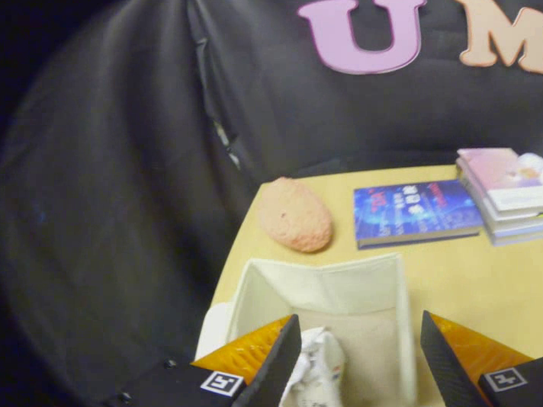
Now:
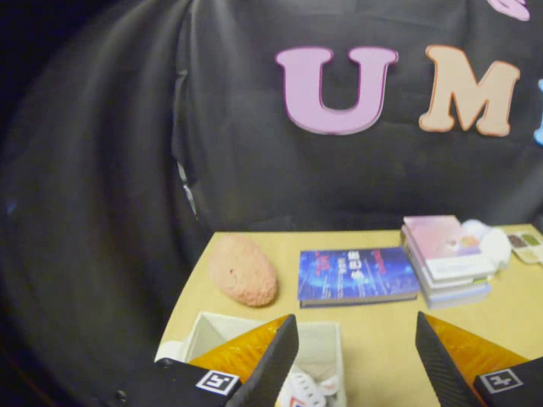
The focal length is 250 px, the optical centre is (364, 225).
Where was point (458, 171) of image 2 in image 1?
[508, 106]
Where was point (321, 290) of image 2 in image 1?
[379, 227]
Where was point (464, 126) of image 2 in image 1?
[507, 62]
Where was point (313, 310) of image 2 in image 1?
[372, 250]
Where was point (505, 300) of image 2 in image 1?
out of view
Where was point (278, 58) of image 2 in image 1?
[301, 12]
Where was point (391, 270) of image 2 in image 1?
[451, 203]
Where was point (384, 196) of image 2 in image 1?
[435, 132]
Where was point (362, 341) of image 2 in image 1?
[426, 282]
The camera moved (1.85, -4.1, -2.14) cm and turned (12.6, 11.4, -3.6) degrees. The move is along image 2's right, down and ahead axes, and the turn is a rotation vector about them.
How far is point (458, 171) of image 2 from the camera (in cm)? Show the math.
Same point in image 1: (508, 106)
Lens distortion: too large to triangulate
Depth by eye ≈ 75.7 cm
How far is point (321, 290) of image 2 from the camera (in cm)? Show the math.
Same point in image 1: (379, 227)
Lens distortion: too large to triangulate
Depth by eye ≈ 48.0 cm
